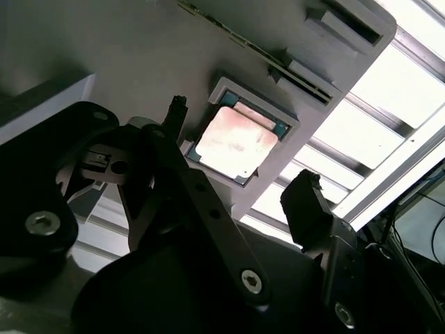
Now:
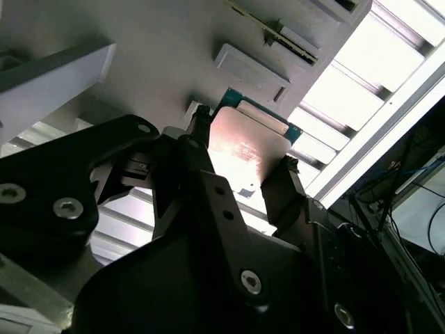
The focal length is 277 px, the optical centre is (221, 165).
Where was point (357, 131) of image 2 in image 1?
[372, 170]
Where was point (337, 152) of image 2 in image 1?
[349, 191]
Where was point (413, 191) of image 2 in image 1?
[416, 201]
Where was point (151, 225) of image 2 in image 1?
hidden
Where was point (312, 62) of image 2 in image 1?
[325, 102]
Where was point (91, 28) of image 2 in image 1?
[64, 58]
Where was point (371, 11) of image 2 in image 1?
[394, 39]
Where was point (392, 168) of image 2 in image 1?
hidden
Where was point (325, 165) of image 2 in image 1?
[336, 204]
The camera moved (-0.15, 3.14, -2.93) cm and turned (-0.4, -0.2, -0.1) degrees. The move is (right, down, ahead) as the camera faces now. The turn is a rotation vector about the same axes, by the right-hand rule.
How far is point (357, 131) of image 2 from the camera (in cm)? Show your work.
In image 1: (372, 170)
Lens distortion: small
Without the rotation = (372, 170) rotated by (0.4, 0.2, 0.1) degrees = (373, 168)
Disparity in y = 168 - 131 = 37 px
Pixels from centre = 168 - 165 = 3 px
Depth = (focal length · move down - pixels from centre · move ahead) / disparity = (277 · 3.14 - 3 · (-2.93)) / 37 = (869.78 - (-8.79)) / 37 = 878.57 / 37 = 23.7 cm
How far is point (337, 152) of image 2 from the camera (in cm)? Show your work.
In image 1: (349, 191)
Lens distortion: small
Without the rotation = (349, 191) rotated by (0.4, 0.2, 0.1) degrees = (350, 189)
Disparity in y = 189 - 152 = 37 px
Pixels from centre = 189 - 165 = 24 px
Depth = (focal length · move down - pixels from centre · move ahead) / disparity = (277 · 3.14 - 24 · (-2.93)) / 37 = (869.78 - (-70.32)) / 37 = 940.1 / 37 = 25.4 cm
